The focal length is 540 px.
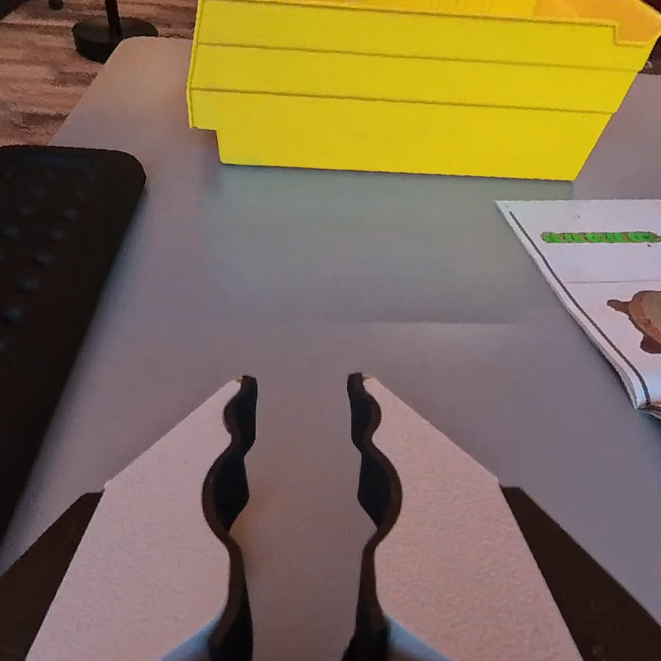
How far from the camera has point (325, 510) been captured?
0.667 feet

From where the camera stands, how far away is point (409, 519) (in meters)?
0.084

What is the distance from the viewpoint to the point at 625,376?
271 millimetres

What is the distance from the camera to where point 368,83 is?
1.248 feet

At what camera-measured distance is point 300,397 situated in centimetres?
25.0

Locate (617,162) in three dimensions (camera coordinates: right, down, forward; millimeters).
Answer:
(231, -126, 477)

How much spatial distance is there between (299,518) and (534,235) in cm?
26.3

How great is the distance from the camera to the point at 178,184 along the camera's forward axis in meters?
0.394

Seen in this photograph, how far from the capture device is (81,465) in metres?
0.209

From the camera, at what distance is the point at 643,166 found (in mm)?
474

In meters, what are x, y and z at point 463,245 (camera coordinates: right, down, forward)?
(0.084, -0.048, 0.363)

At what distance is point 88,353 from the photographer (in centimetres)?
25.9

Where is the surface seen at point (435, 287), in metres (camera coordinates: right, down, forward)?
(0.061, -0.020, 0.326)
